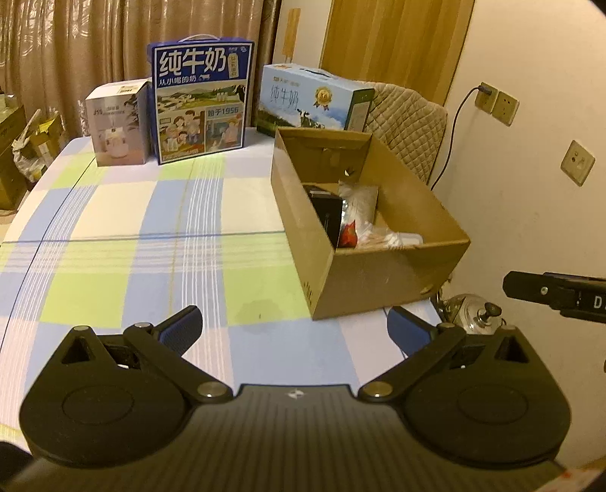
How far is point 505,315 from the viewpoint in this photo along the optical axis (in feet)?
2.26

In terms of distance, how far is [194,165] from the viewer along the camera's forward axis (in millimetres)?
611

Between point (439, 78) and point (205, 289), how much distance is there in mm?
998

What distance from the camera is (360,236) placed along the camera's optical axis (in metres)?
0.43

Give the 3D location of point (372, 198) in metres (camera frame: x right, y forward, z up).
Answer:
(0.149, 0.534, 0.082)

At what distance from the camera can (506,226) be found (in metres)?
0.69

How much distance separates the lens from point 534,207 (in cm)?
58.4

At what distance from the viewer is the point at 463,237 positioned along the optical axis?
0.35 meters

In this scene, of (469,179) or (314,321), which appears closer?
(314,321)

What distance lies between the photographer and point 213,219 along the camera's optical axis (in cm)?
49.4

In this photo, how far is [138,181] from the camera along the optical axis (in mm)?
542

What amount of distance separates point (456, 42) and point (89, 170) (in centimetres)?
120.3

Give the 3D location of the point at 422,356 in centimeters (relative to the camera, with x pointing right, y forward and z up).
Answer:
(3.8, 7.3, -3.5)

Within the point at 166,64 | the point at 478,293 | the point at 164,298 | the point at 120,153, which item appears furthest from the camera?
the point at 478,293

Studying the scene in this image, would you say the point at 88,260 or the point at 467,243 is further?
the point at 88,260

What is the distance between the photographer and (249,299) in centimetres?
38.5

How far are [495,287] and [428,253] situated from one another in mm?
651

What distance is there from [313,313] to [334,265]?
96mm

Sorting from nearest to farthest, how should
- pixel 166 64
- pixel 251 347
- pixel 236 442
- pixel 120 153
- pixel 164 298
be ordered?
pixel 236 442, pixel 251 347, pixel 164 298, pixel 166 64, pixel 120 153

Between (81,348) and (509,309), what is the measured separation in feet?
3.21

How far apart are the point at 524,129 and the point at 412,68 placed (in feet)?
1.37

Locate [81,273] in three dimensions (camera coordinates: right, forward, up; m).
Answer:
(-0.340, 0.355, -0.054)
